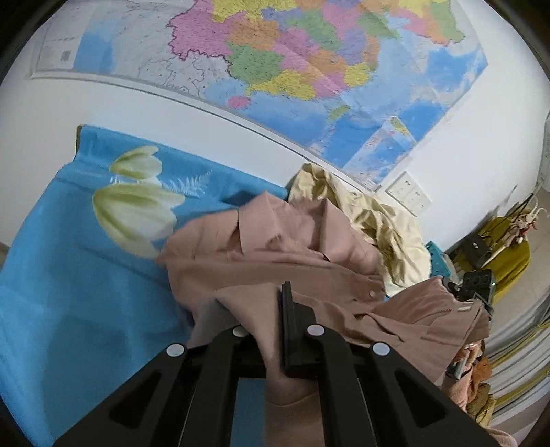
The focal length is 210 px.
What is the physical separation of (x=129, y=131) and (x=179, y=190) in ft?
0.544

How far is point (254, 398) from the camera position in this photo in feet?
0.663

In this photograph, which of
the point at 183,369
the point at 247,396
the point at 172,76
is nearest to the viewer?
the point at 183,369

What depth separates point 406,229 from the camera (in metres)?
0.483

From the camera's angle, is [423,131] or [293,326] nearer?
[293,326]

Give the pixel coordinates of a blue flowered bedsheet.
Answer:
[69, 275]

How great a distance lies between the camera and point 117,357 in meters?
0.146

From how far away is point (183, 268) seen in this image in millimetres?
241

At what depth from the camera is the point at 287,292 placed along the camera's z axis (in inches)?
4.27

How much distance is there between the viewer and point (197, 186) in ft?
1.321

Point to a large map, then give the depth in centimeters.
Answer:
(292, 69), 28.3 centimeters

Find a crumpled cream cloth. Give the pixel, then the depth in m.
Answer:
(378,220), 0.458 m

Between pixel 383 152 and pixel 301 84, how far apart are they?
0.267 m

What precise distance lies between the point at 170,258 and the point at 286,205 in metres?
0.246

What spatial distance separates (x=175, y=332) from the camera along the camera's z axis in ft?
0.683

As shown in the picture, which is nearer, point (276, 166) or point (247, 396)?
point (247, 396)

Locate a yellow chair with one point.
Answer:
(508,251)

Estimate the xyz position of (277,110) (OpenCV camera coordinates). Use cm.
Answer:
(0.1, -23.1, 34.8)

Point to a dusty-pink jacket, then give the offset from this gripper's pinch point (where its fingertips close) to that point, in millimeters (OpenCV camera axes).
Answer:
(292, 248), offset (26, -9, 218)

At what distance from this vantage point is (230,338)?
0.244 feet

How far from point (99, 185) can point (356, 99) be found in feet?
1.637

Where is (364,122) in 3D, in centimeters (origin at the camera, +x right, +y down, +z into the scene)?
(19.0, -23.9, 38.0)
